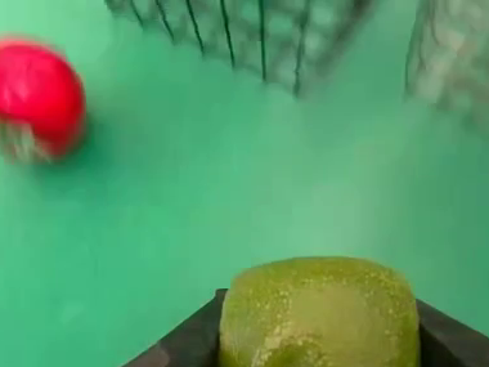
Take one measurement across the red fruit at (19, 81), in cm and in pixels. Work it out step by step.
Physical size ~ 6.6 cm
Edge pixels: (19, 39), (19, 159)
Size in the image = 159 - 39 = 120 px
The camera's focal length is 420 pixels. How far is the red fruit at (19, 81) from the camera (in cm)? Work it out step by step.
Depth = focal length * physical size / size in the image = 420 * 6.6 / 120 = 23.1 cm
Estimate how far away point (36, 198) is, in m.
0.268
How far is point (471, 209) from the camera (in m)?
0.289
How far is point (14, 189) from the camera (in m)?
0.268
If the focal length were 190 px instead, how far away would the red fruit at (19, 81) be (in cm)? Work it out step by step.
Depth = focal length * physical size / size in the image = 190 * 6.6 / 120 = 10.4 cm
